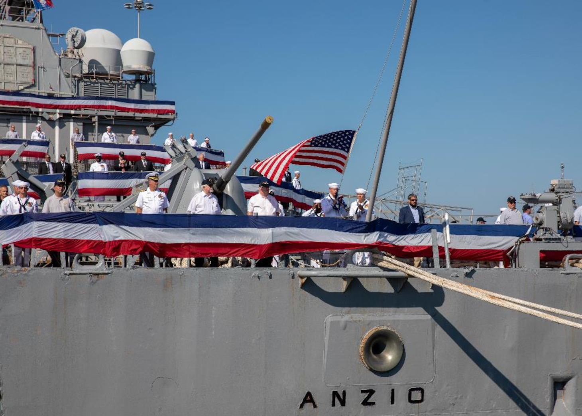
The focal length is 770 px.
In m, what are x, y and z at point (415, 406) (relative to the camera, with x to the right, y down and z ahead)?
(1.40, 2.23, 8.62)

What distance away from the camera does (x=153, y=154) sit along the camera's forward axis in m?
19.6

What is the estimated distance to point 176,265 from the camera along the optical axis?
971cm

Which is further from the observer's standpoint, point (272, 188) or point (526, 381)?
point (272, 188)

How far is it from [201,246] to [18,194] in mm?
3344

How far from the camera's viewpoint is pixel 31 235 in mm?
7980

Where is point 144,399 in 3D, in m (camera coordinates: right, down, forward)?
(-1.48, 1.94, 7.76)

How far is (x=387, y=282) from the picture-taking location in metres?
8.48

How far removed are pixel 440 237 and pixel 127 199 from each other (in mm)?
4937

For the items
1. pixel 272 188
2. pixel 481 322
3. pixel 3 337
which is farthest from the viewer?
pixel 272 188

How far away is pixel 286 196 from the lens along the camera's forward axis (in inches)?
725

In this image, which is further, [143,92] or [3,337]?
[143,92]

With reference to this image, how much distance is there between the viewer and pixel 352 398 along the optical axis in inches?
330

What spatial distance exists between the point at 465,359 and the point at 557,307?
4.47ft

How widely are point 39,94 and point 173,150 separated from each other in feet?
27.9

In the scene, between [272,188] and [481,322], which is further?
[272,188]

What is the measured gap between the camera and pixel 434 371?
8656mm

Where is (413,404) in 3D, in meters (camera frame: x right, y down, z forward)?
(1.38, 2.21, 8.61)

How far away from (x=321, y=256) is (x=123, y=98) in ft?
43.0

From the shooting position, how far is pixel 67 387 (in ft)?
24.8

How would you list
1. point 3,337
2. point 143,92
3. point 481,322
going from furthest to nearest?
point 143,92 > point 481,322 > point 3,337

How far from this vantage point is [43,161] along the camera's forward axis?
2011 cm

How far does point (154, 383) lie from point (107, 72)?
16447 mm
